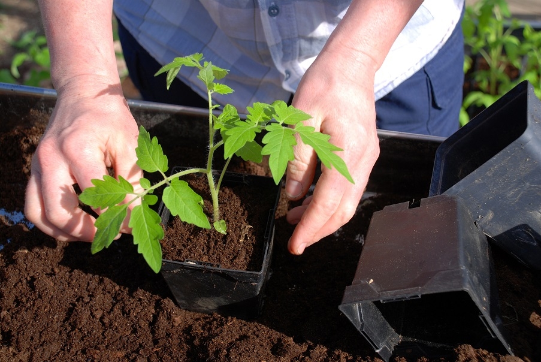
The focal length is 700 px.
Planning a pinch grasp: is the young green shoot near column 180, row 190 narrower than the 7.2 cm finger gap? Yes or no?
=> No.
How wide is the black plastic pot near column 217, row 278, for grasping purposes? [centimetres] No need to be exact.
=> 10 cm.
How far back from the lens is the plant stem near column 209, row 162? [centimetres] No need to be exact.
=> 55 cm.
